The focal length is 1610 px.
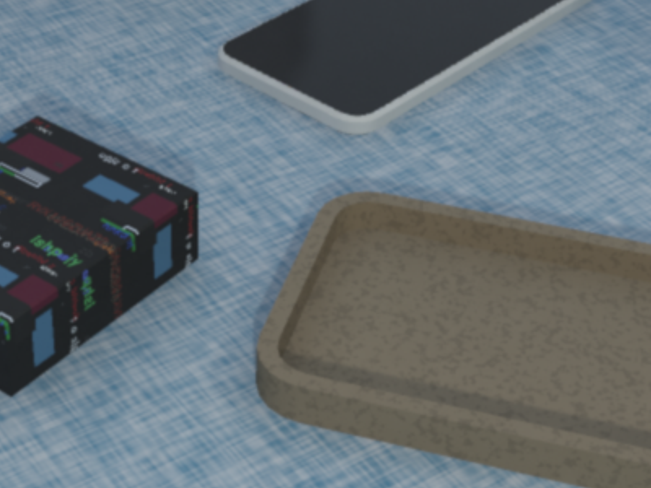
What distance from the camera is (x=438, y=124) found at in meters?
0.596

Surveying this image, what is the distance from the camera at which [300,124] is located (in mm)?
592

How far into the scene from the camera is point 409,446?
0.459 meters

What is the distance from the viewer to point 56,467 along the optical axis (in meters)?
0.446

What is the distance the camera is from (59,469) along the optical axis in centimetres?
44.5

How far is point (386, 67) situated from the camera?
2.004 feet

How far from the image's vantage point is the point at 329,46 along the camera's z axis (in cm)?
62.2
